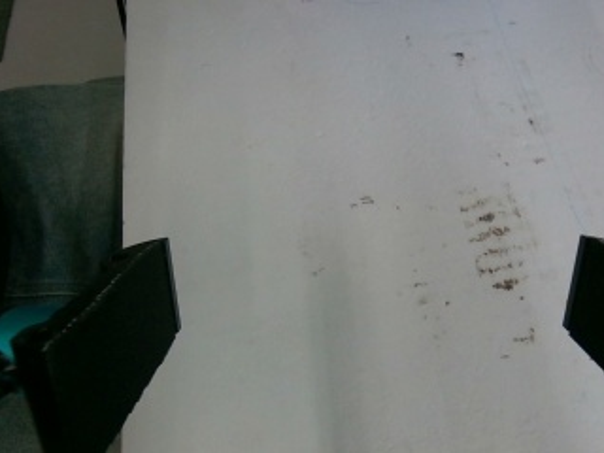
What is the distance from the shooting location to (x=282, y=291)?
10.13 inches

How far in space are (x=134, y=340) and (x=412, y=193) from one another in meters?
0.225

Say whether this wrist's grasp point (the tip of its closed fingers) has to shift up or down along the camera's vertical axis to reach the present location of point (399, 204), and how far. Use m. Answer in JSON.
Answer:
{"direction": "up", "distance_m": 0.021}

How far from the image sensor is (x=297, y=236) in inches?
10.59

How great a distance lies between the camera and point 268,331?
0.249 meters

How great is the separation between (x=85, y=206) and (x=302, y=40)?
0.251 m

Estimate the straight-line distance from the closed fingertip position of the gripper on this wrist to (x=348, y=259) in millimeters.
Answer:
152

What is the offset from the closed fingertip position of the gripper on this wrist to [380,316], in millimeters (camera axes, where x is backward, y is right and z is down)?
(-136, 32, 48)

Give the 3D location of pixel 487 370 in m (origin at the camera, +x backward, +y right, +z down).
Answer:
(-0.233, 0.109, 0.085)

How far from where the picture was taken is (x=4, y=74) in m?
1.120

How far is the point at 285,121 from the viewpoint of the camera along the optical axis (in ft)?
0.978

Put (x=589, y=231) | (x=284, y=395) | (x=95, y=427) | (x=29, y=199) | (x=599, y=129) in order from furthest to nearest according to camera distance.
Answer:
(x=29, y=199)
(x=599, y=129)
(x=589, y=231)
(x=284, y=395)
(x=95, y=427)

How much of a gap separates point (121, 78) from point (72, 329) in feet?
1.466

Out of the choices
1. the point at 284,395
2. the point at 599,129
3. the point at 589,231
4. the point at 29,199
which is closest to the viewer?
the point at 284,395

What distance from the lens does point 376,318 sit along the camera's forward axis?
248 mm

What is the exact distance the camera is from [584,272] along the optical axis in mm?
88

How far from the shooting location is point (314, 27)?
0.325 meters

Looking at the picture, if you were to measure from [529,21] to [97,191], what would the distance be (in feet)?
1.338

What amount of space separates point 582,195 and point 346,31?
21.3cm

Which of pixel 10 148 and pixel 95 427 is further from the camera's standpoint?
pixel 10 148

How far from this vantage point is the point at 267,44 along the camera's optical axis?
322mm

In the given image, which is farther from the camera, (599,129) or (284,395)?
(599,129)

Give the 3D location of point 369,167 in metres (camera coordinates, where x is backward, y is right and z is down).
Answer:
(-0.283, 0.047, -0.041)

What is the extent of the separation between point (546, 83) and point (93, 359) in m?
0.343

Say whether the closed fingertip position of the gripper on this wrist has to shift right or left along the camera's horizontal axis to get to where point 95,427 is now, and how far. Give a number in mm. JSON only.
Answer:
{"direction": "left", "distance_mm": 50}

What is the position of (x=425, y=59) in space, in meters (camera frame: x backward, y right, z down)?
(-0.311, 0.096, -0.129)

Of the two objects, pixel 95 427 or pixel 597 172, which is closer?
pixel 95 427
